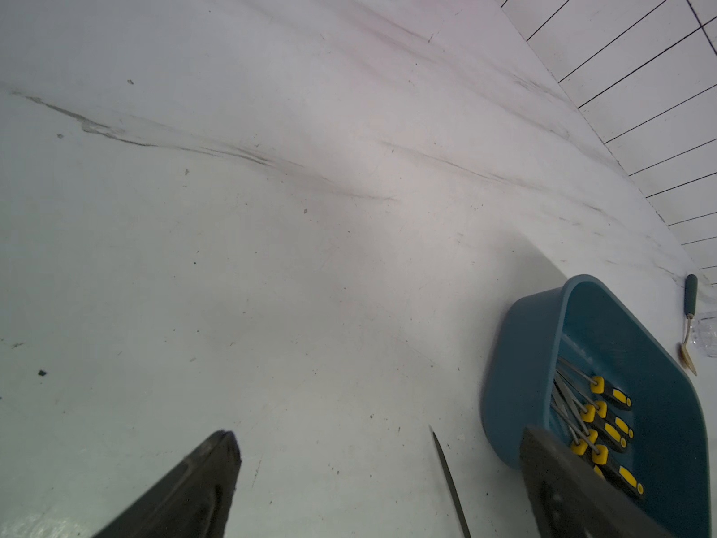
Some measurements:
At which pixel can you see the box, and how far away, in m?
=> (526, 372), 0.22m
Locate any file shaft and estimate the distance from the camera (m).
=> (450, 480), 0.22m
